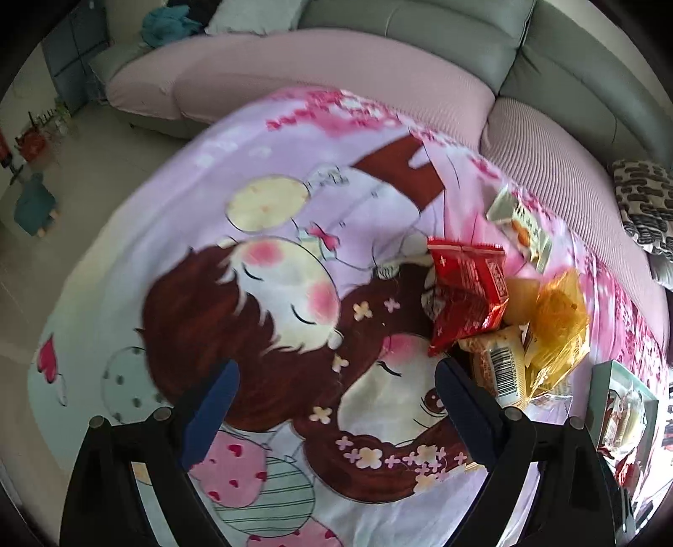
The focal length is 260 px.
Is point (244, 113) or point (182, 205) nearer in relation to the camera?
point (182, 205)

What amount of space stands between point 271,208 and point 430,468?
223mm

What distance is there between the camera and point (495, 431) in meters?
0.06

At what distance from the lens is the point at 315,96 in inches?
10.73

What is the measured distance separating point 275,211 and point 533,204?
305 millimetres

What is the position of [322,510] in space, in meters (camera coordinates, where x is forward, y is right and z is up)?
(0.121, -0.008, -0.142)

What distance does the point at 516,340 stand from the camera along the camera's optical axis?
141mm

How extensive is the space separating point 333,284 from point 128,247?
18.1cm

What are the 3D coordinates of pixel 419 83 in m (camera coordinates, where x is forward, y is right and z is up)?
(0.351, 0.157, 0.384)

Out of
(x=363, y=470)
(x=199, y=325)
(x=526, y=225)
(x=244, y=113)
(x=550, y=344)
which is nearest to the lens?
(x=550, y=344)

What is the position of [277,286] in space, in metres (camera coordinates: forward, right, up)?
(0.170, -0.039, 0.002)

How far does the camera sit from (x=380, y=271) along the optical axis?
183mm

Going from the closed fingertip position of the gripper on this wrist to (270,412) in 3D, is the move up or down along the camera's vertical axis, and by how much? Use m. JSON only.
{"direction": "down", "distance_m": 0.042}

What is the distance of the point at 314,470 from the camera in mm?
132

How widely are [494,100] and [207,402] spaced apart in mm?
890

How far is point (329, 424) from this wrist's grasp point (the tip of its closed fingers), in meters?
0.05

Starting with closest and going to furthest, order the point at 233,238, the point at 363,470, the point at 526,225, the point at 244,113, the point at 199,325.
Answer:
1. the point at 363,470
2. the point at 199,325
3. the point at 233,238
4. the point at 526,225
5. the point at 244,113

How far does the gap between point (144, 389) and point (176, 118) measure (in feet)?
2.56

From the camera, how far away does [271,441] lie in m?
0.14

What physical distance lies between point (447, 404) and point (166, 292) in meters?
0.19

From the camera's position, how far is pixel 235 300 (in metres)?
0.16

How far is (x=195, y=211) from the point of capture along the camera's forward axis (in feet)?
0.61

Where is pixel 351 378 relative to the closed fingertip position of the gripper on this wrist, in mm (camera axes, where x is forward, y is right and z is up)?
(28, 10, -22)

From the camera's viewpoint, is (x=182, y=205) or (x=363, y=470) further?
(x=182, y=205)

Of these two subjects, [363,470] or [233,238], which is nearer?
[363,470]

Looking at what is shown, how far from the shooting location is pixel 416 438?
14.5cm

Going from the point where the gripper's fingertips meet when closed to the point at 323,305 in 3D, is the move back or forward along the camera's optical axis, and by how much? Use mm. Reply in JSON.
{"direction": "forward", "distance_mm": 41}
